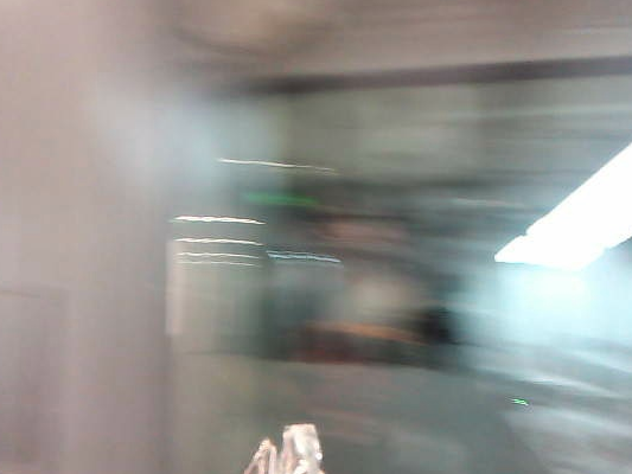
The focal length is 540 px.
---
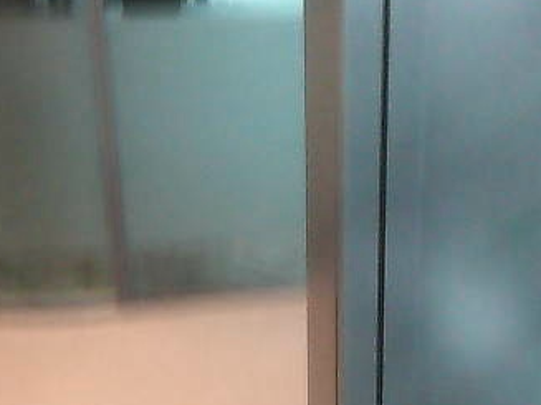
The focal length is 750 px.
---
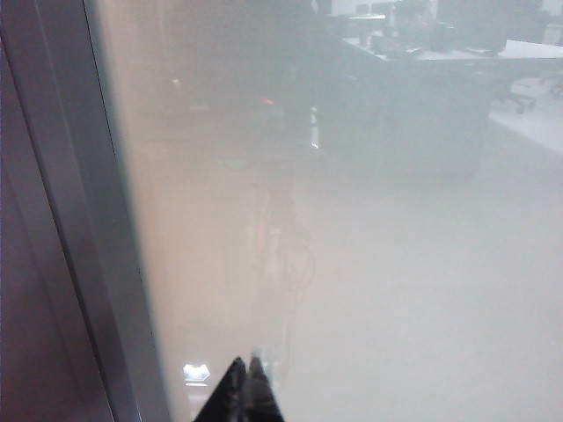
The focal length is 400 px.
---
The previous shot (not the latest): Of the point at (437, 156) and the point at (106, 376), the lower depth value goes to the point at (437, 156).
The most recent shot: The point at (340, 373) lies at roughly 39 cm from the camera.
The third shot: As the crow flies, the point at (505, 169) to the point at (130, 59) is 29 cm.
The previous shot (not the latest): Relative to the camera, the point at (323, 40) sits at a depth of 45 cm.
